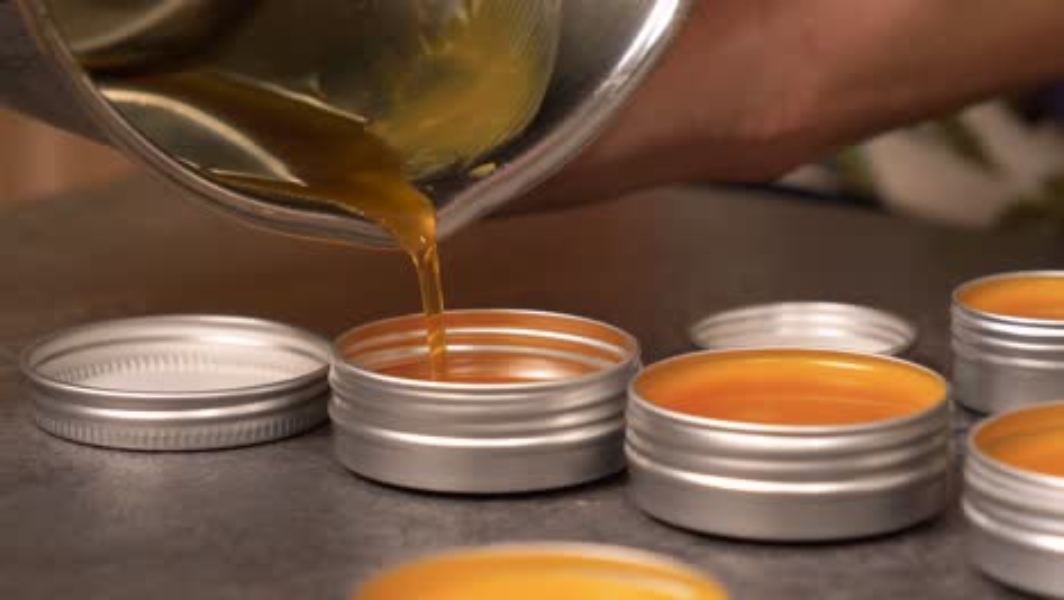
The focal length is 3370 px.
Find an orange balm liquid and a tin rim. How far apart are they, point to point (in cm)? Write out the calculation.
Orange balm liquid: at (790, 387), depth ~ 73.8 cm
Tin rim: at (790, 428), depth ~ 68.2 cm
Difference across the image ~ 0.8 cm
Depth difference = 73.8 - 68.2 = 5.6 cm
Distance = sqrt(difference across the image**2 + depth difference**2) = sqrt(0.8**2 + 5.6**2) = 5.7 cm
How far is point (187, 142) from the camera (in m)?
0.760
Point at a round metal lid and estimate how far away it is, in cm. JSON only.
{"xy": [178, 382], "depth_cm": 79.3}
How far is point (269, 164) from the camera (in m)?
0.766
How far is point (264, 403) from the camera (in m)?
0.754
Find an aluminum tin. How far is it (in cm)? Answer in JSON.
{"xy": [790, 471], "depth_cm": 68.1}
